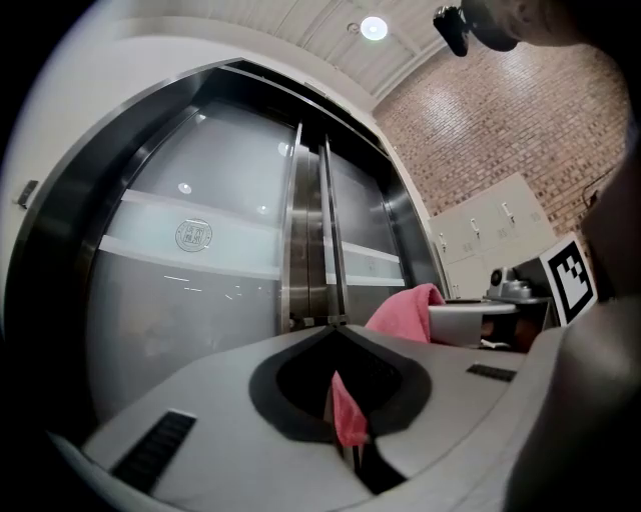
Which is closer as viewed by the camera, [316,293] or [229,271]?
[229,271]

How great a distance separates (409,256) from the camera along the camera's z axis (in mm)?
1146

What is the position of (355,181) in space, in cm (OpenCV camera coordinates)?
(23.1, -61.4, 119.7)

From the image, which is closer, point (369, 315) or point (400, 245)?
point (369, 315)

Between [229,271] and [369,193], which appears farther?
[369,193]

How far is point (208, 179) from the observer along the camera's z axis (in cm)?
50.9

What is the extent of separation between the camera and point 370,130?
1.465 meters

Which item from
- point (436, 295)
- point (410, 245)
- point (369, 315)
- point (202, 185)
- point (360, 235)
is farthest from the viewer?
point (410, 245)

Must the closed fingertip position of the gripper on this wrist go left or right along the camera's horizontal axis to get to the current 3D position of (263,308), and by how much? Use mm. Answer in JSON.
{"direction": "left", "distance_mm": 229}

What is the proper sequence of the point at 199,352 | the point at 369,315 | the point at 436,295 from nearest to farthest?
the point at 436,295 → the point at 199,352 → the point at 369,315

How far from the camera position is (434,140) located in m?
1.516

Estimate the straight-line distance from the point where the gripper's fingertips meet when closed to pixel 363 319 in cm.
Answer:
70.3

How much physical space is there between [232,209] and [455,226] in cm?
151.1

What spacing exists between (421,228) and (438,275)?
1.298 ft

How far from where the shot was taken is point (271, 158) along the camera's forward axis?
0.755 m

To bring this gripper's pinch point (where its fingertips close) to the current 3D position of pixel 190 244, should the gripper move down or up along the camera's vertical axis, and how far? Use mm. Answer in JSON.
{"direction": "up", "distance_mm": 84}

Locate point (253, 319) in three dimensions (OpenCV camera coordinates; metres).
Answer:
(-0.246, 0.221, 0.450)

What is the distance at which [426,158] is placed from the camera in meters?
1.620

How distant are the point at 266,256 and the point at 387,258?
0.824m

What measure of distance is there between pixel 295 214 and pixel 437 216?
1219mm

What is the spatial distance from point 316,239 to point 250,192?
1.234 feet

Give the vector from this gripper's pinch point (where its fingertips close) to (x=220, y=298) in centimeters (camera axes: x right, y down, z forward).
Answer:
(-35.2, 9.1, 30.6)

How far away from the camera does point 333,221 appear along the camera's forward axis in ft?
2.376

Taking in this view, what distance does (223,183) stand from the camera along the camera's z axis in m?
0.545

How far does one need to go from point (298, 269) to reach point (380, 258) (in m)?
0.617

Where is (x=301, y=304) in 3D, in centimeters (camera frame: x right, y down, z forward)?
(-9.8, 19.5, 55.3)

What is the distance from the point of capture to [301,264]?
0.616 m
